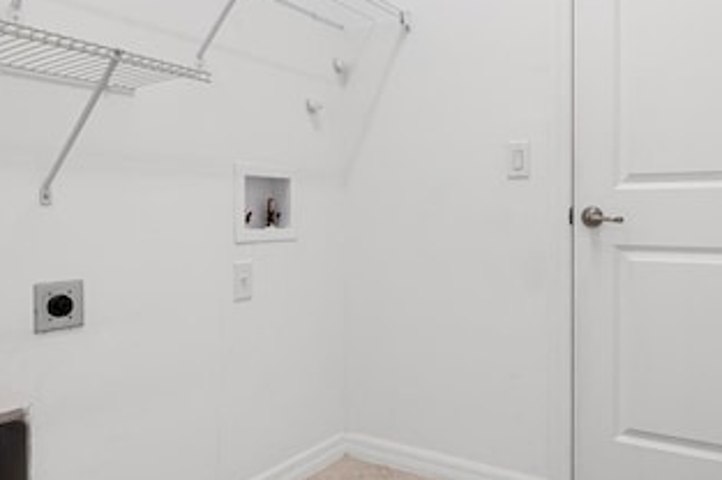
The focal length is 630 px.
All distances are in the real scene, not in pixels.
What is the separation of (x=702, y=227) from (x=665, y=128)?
0.97 ft

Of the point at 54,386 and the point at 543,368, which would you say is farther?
the point at 543,368

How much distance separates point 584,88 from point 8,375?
1674 millimetres

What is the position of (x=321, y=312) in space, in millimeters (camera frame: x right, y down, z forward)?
(-132, 255, 2267)

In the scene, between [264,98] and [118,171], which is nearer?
[118,171]

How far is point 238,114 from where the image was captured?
1922mm

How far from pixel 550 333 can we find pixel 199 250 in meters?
1.08

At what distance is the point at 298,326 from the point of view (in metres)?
2.17

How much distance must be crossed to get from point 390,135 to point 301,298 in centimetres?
66

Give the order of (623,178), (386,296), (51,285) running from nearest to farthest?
(51,285)
(623,178)
(386,296)

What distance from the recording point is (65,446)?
4.99 ft

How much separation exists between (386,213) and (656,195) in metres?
0.91

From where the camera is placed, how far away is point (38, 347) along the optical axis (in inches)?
57.5

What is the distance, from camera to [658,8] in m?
1.71

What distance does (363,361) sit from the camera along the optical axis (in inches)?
92.0

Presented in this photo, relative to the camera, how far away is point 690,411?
1.72 meters

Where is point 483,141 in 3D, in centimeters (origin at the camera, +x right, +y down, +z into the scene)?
(41, -33, 202)

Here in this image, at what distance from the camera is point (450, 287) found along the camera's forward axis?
6.96 feet

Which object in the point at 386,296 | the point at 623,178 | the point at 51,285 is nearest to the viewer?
the point at 51,285

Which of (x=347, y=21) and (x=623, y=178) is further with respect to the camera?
(x=347, y=21)

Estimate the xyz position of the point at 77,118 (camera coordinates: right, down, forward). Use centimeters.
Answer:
(-66, -29, 151)

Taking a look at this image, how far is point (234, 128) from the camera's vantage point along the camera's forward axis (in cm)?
191

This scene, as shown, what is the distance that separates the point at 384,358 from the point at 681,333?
1.00 metres
